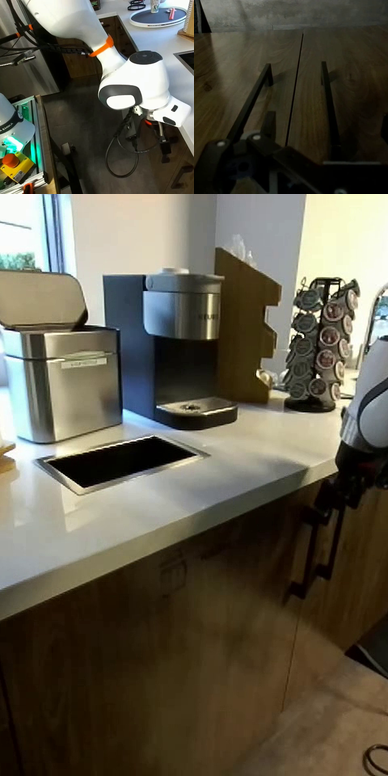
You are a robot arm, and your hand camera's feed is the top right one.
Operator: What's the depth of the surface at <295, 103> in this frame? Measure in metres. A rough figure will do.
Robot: The camera is 0.31 m from the surface at <295, 103>.
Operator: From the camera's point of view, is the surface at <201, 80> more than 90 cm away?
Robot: No.
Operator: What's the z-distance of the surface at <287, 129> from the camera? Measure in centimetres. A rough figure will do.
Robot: Roughly 26 cm.
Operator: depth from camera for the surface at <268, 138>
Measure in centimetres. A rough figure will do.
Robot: 12 cm, roughly.
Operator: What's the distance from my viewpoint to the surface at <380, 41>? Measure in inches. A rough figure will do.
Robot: 22 in or so.
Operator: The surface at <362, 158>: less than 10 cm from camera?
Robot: No.
